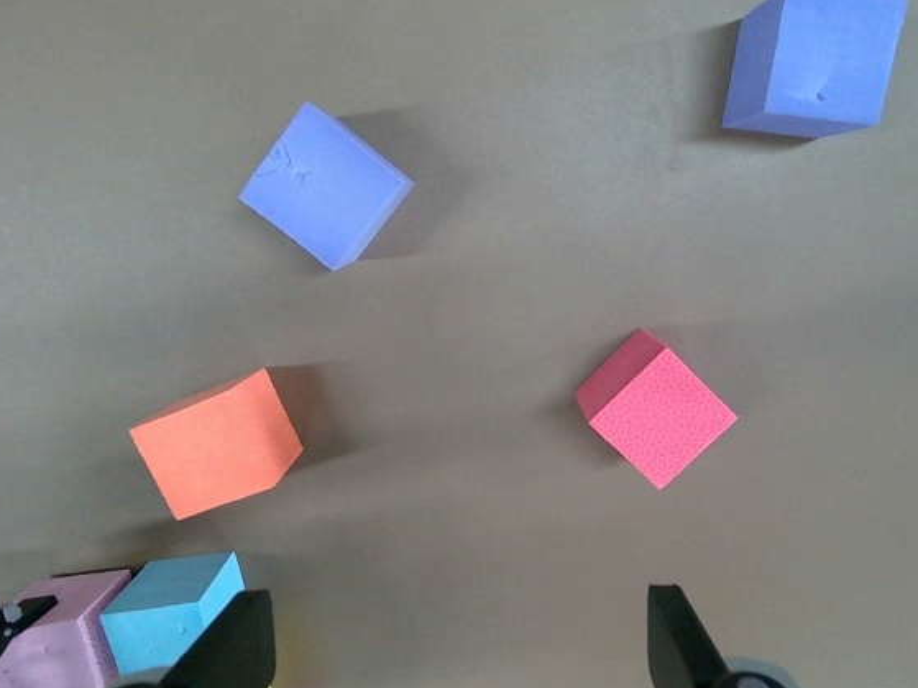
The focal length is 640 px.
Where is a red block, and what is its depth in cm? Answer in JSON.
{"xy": [657, 406], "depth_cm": 35.1}
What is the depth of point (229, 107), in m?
0.364
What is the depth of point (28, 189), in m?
0.373
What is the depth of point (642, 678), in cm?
46.6
